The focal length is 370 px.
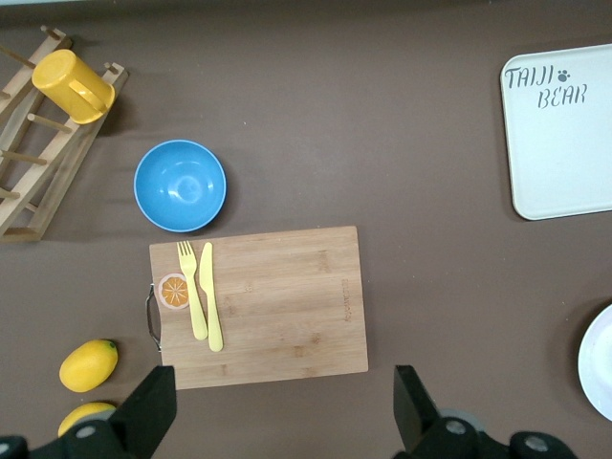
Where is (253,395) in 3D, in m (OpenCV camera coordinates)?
(-0.091, 0.266, 0.607)

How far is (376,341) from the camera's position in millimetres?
608

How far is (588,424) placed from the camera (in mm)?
623

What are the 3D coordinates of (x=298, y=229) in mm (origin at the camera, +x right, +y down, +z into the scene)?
(-16, -6, 599)

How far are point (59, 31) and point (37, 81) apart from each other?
0.441 feet

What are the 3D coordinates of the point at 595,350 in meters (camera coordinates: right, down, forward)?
(0.475, 0.194, 0.610)

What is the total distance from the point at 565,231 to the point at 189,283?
24.29 inches

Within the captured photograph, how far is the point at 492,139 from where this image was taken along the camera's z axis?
1.970ft

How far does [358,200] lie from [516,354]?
1.218ft

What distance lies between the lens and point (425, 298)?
0.608 meters

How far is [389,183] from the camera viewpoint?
59.9 centimetres

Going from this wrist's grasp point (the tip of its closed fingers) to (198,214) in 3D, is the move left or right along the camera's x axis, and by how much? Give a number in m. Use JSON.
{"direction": "left", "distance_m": 0.161}

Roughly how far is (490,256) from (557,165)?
186 millimetres

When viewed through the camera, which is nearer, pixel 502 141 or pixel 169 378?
pixel 169 378

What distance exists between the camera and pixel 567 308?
2.015 feet

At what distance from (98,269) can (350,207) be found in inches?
16.51

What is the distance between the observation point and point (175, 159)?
56.2 cm

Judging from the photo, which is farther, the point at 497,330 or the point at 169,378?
the point at 497,330

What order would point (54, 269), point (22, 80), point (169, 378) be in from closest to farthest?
point (169, 378)
point (22, 80)
point (54, 269)

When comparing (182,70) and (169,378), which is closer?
(169,378)

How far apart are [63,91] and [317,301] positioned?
45.6 centimetres

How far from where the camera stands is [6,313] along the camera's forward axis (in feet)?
1.947

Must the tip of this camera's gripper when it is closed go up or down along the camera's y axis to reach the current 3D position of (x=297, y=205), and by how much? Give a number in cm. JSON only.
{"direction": "up", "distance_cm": 10.8}

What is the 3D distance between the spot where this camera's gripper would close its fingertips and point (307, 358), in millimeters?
448

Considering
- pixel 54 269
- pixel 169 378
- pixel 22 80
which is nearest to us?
pixel 169 378

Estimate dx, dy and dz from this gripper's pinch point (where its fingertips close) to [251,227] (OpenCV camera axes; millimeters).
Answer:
(-81, -73, 432)

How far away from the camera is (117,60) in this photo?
1.906 ft
